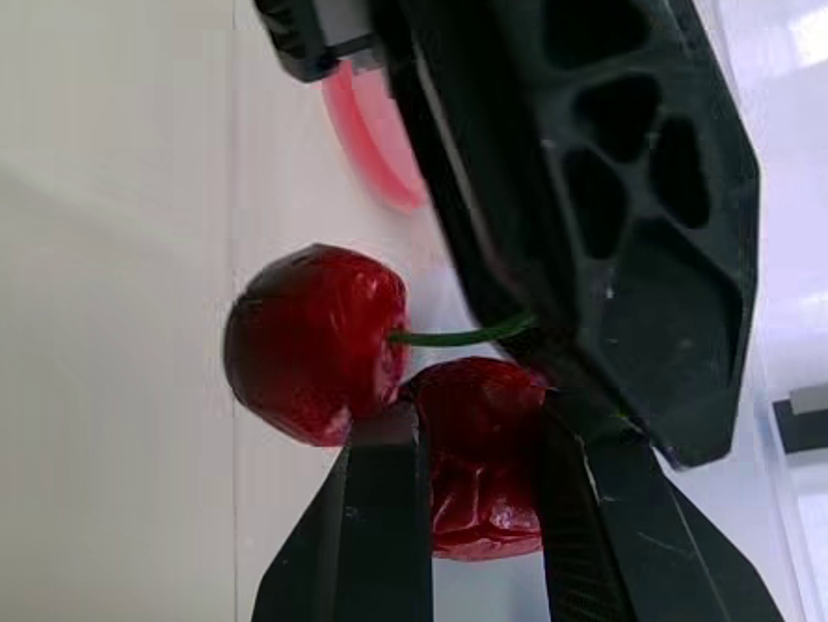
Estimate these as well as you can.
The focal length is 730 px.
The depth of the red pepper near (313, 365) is 4.1 inches.
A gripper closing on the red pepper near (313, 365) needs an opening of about 1.1 inches.
